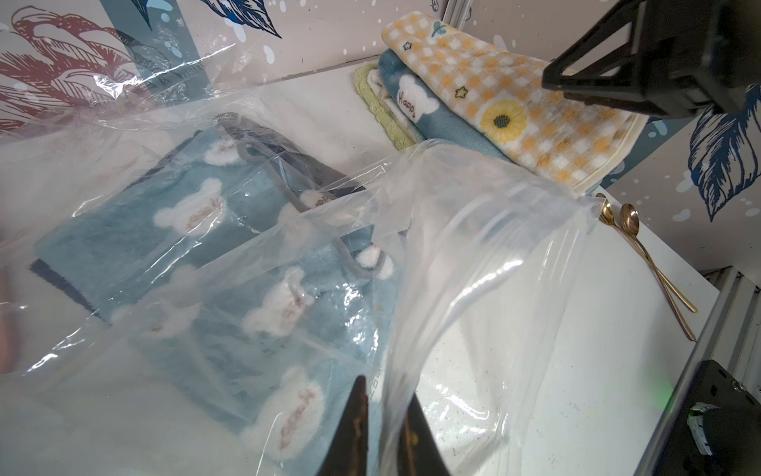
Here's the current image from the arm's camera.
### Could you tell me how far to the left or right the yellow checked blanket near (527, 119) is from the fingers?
Right by 0.18 metres

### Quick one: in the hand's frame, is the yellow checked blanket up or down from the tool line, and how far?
Up by 0.06 metres

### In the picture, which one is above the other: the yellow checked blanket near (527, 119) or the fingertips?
The yellow checked blanket near (527, 119)

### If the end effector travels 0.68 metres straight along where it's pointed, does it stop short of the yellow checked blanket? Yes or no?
No

